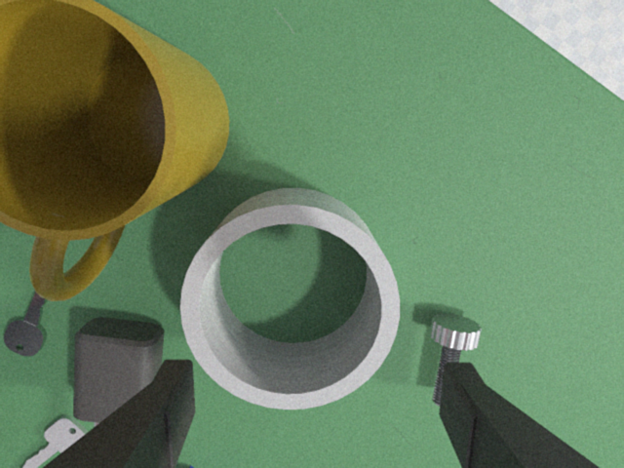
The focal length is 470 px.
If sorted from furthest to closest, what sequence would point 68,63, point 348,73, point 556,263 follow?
point 556,263, point 348,73, point 68,63

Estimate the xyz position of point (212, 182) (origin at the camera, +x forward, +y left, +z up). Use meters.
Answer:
(0.228, 0.049, 0.025)

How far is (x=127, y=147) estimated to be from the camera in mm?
220

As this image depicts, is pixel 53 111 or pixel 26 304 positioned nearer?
pixel 53 111

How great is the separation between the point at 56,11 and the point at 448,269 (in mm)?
198

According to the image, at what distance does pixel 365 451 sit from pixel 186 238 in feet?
0.515

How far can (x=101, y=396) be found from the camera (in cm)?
22.7

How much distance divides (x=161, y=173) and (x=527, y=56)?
0.586ft

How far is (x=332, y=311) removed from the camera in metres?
0.245

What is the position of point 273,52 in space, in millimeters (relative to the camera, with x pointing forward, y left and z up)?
(214, 18, 84)

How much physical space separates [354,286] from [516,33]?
5.60 inches

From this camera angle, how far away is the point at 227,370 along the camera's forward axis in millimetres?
199

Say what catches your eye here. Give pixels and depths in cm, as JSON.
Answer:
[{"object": "plug", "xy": [113, 365], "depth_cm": 22.3}, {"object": "mug", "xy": [95, 131], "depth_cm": 21.8}, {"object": "key", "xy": [27, 331], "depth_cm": 24.1}, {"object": "bolt", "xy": [452, 340], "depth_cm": 22.5}]

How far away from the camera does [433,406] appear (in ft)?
0.851

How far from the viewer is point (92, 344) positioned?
22.1cm

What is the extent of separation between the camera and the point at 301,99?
8.65 inches

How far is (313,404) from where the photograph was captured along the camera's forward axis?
204mm
